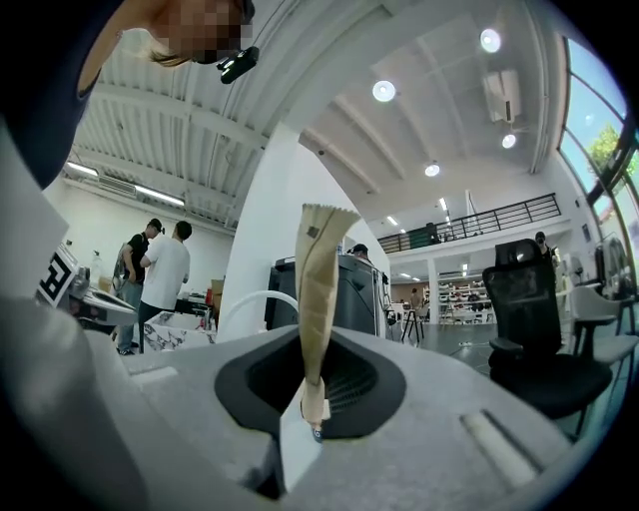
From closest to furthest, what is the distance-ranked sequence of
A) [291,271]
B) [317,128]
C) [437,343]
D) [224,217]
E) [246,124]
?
[291,271]
[246,124]
[437,343]
[224,217]
[317,128]

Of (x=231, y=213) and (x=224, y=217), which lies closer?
(x=231, y=213)

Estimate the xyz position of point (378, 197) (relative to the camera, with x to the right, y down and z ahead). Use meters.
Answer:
(2.779, -2.491, 6.257)

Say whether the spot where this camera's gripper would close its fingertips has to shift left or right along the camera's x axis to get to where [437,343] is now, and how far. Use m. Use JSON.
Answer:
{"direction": "right", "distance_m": 2.307}

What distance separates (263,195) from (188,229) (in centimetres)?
115.7

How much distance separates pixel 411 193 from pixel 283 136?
596.3 cm

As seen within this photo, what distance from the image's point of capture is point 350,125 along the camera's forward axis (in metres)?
3.949

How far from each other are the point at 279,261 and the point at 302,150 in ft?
8.559

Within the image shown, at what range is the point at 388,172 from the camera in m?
5.472

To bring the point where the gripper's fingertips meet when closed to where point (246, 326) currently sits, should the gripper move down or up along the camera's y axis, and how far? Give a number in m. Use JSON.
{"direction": "down", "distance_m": 0.367}

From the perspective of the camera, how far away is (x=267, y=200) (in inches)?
39.30

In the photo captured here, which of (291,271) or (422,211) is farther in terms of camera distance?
(422,211)

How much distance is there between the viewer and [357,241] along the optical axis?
9.822ft

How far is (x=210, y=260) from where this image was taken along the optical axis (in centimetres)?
352.8

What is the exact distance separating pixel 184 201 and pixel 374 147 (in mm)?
5929

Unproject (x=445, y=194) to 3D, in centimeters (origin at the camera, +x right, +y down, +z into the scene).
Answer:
(471.3, -214.5, 432.8)

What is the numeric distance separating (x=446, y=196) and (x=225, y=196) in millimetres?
6845

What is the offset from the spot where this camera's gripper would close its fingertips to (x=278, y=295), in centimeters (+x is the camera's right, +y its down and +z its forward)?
(-7.7, 4.1, 20.9)

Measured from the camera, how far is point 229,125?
126.9 cm

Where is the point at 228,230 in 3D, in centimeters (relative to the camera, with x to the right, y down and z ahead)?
(-240.3, -61.7, 374.5)

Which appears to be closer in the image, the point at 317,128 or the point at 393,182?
the point at 317,128

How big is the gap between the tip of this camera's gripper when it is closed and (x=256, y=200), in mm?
1016

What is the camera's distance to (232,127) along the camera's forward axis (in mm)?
1292

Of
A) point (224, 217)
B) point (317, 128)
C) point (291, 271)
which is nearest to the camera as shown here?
point (291, 271)

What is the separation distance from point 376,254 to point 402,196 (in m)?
3.729

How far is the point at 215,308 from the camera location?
165.3 centimetres

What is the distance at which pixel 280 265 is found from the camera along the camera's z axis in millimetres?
874
